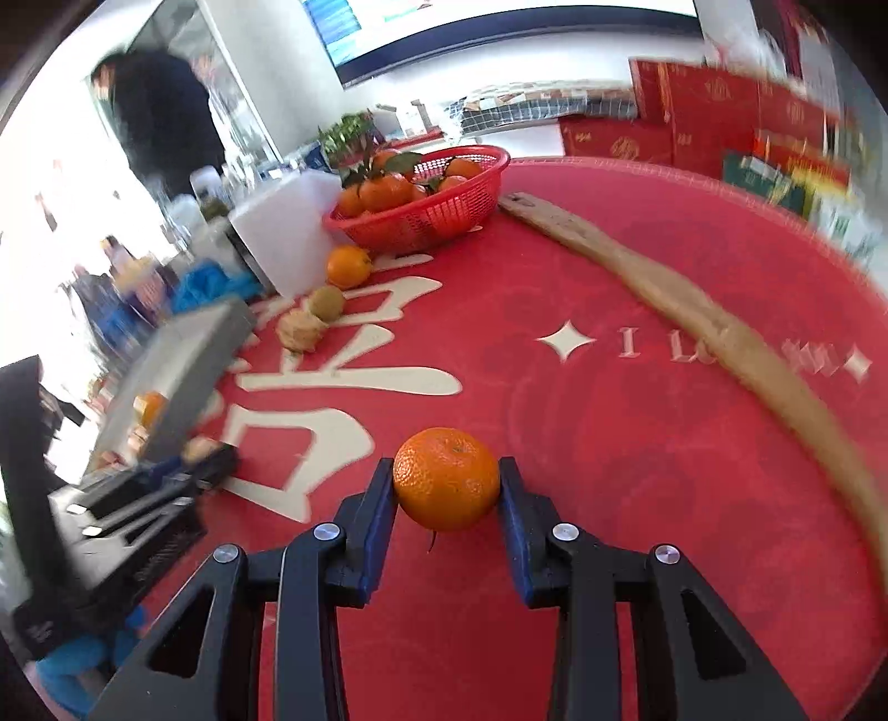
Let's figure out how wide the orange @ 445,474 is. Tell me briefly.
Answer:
Somewhere near 1.3 in.
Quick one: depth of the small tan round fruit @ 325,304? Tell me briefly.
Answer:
Close to 8.7 in.
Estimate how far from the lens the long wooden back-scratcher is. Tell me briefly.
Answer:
Roughly 6.0 in.
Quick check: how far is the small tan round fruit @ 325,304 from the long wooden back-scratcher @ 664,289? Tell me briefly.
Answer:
roughly 8.4 in
